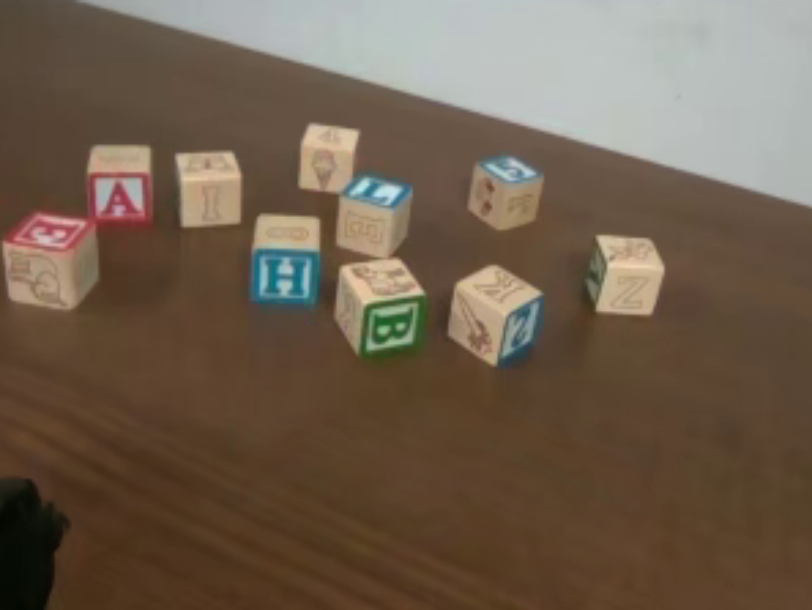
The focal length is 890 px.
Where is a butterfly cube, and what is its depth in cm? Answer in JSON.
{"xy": [498, 302], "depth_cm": 39.4}
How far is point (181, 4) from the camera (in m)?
0.718
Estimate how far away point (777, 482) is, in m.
0.364
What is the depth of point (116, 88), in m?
0.606
